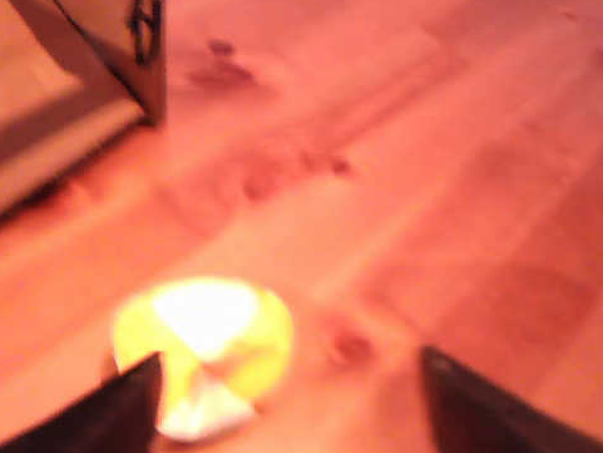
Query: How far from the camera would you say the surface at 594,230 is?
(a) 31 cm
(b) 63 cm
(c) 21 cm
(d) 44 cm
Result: (a)
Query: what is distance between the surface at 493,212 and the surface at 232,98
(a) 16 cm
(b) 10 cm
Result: (a)
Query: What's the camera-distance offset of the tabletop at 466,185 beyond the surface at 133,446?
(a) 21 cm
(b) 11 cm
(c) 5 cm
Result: (a)
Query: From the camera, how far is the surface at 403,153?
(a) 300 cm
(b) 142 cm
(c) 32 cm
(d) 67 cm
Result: (c)
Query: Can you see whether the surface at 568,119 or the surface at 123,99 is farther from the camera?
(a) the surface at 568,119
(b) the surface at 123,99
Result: (a)
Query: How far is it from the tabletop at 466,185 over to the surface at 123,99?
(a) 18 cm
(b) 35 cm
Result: (a)
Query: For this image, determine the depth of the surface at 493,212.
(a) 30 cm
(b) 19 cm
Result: (a)
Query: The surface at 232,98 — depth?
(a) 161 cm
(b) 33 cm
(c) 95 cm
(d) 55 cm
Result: (b)
